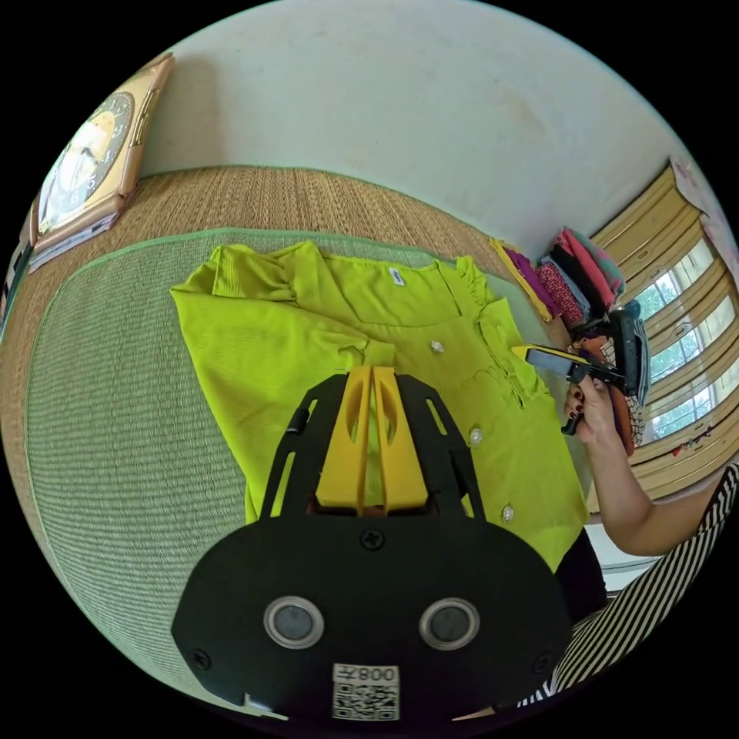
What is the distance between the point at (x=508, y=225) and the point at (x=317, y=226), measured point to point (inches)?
37.7 inches
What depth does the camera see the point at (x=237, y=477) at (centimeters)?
16.3 centimeters
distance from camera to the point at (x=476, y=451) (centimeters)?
27.7 centimeters
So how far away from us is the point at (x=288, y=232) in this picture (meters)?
0.288 meters
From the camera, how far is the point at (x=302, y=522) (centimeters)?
5.0 centimeters
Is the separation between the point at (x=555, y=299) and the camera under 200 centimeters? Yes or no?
yes
